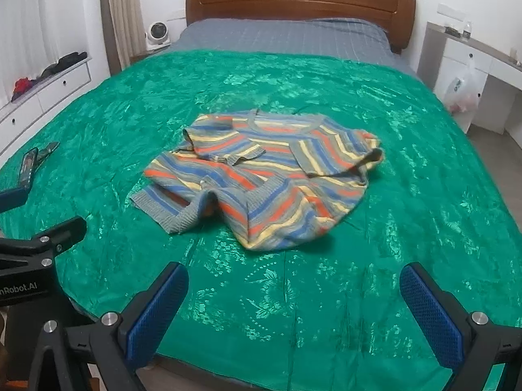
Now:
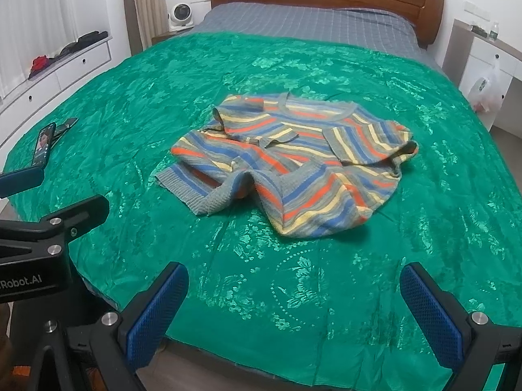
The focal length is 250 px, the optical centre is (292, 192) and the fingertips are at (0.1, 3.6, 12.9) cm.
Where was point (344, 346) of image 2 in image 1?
[316, 353]
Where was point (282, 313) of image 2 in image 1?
[252, 324]
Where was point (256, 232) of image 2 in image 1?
[224, 247]
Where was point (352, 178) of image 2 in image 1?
[316, 189]
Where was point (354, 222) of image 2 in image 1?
[315, 233]
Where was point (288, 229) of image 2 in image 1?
[253, 244]
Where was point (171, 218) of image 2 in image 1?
[147, 237]
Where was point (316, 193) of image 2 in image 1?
[280, 206]
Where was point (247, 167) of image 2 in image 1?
[214, 185]
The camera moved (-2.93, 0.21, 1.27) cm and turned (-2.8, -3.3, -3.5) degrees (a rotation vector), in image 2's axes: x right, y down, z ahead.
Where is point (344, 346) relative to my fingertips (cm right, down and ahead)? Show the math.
In image 1: (316, 353)
Lens distortion: too large to triangulate
Depth: about 24.0 cm
Right of the camera: about 5.9 cm
Down from the camera: about 17.5 cm
Offset = (right, down, depth) - fingertips = (5.9, 17.5, 24.0) - (0.1, 3.6, 12.9) = (5.8, 13.9, 11.1) cm
Between the fingers? no
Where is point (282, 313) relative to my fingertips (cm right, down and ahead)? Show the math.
In image 1: (252, 324)
Lens distortion: too large to triangulate
Depth: about 25.6 cm
Right of the camera: about -1.2 cm
Down from the camera: about 13.6 cm
Offset = (right, down, depth) - fingertips = (-1.2, 13.6, 25.6) - (0.1, 3.6, 12.9) = (-1.3, 10.0, 12.7) cm
Between the fingers? no
